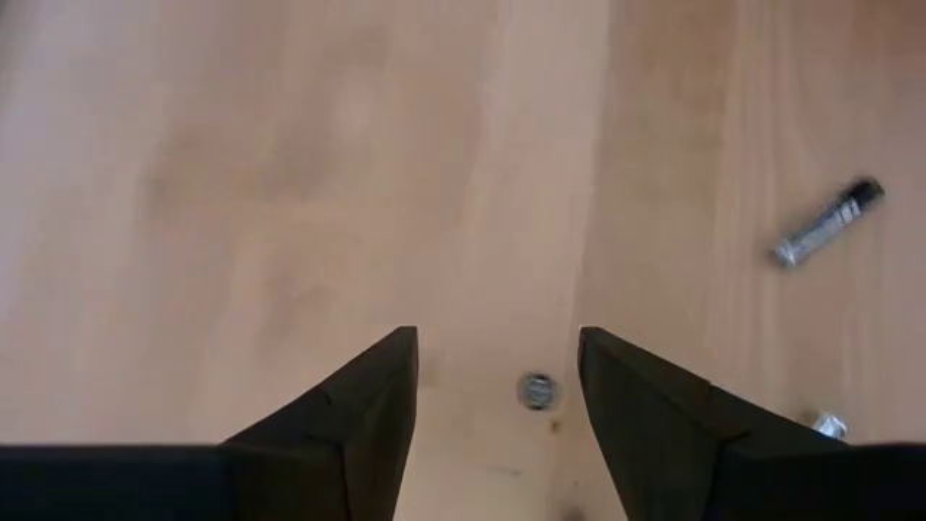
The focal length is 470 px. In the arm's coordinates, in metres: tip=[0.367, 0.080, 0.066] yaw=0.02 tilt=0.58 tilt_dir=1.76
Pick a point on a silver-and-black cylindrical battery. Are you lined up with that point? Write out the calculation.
Silver-and-black cylindrical battery: at (863, 194)
Where the gripper would land: (515, 357)
Gap right in the image ~ 0.128 m
Gap up in the image ~ 0.055 m
Image right, in the arm's axes = (cos(yaw), sin(yaw)) = (cos(0.02), sin(0.02)) = (1.000, 0.020)
Image up, in the arm's axes = (-sin(yaw), cos(yaw)) = (-0.020, 1.000)
Move = gap right * image right + gap up * image up = 0.128 * (1.000, 0.020) + 0.055 * (-0.020, 1.000) = (0.127, 0.058) m
New position = tip + move = (0.367, 0.080) + (0.127, 0.058) = (0.494, 0.138) m
Distance to move = sqrt(0.127**2 + 0.058**2) = 0.140 m
Lined up (within 0.02 m)? 0.140 >= 0.02, so no
